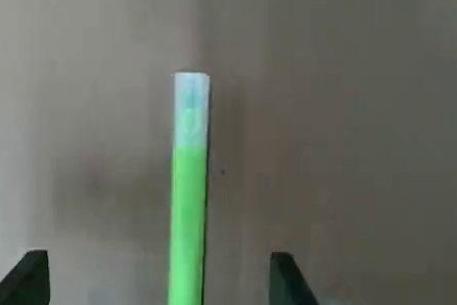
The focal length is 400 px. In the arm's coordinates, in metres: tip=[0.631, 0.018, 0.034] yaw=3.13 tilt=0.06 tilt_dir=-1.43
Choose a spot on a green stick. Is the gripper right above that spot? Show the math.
Green stick: at (191, 84)
Going straight down, the gripper lands at: (166, 235)
Gap right in the picture ≈ 0.012 m
Gap up in the picture ≈ 0.069 m
Picture right, in the arm's axes = (cos(yaw), sin(yaw)) = (cos(3.13), sin(3.13)) = (-1.000, 0.012)
Picture up, in the arm's axes = (-sin(yaw), cos(yaw)) = (-0.012, -1.000)
Move = gap right * picture right + gap up * picture up = 0.012 * (-1.000, 0.012) + 0.069 * (-0.012, -1.000) = (-0.013, -0.069) m
New position = tip + move = (0.631, 0.018) + (-0.013, -0.069) = (0.618, -0.051) m
Length of the move = sqrt((-0.013)^2 + (-0.069)^2) = 0.070 m
Lined up (within 0.02 m)? 0.070 >= 0.02, so no
